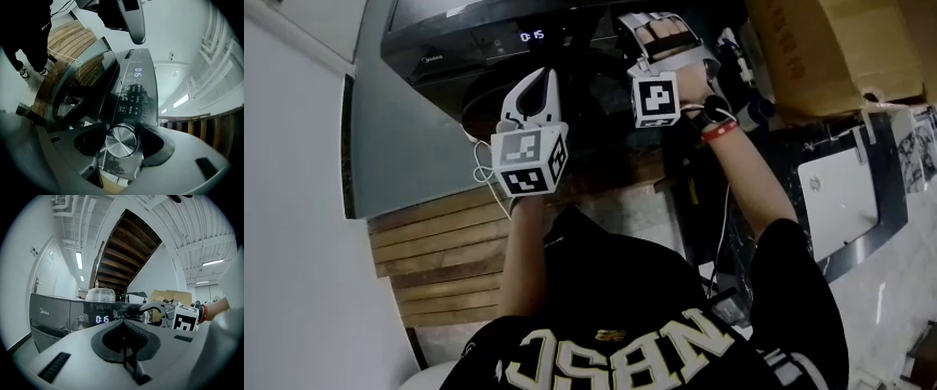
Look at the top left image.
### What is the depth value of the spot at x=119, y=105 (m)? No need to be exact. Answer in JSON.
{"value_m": 0.13}

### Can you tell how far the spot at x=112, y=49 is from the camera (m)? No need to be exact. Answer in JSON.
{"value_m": 1.14}

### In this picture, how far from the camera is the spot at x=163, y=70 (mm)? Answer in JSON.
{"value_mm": 1360}

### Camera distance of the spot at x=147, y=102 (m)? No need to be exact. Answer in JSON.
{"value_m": 0.12}

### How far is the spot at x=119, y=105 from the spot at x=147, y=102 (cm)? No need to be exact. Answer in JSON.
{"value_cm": 6}

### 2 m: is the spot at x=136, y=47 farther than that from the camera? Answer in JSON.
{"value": false}

